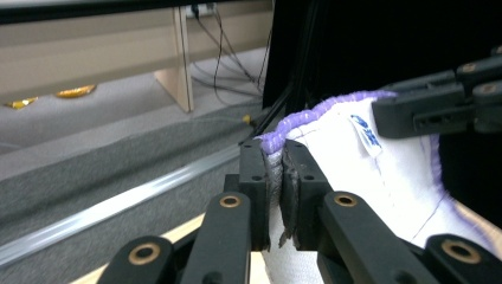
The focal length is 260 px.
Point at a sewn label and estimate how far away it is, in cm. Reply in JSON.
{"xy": [372, 144], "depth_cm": 13.1}
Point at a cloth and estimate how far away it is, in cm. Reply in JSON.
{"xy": [379, 168], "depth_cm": 13.0}
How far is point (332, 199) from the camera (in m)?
0.070
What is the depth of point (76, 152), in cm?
132.7
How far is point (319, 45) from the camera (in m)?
1.231
